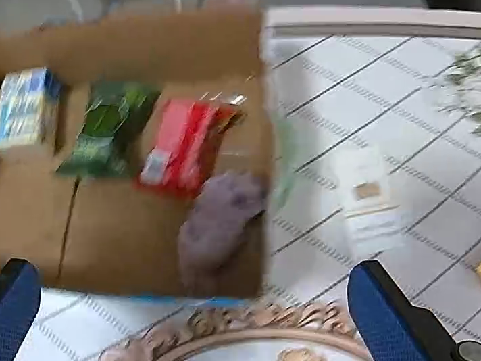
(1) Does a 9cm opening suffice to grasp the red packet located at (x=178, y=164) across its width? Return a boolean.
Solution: true
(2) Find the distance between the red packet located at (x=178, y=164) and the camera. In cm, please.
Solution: 38.7cm
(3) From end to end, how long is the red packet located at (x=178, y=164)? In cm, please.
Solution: 9.5cm
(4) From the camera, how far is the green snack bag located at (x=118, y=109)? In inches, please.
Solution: 16.4in
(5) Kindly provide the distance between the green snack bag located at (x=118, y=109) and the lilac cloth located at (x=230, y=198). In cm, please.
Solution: 15.3cm
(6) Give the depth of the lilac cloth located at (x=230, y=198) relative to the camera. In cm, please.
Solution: 34.2cm
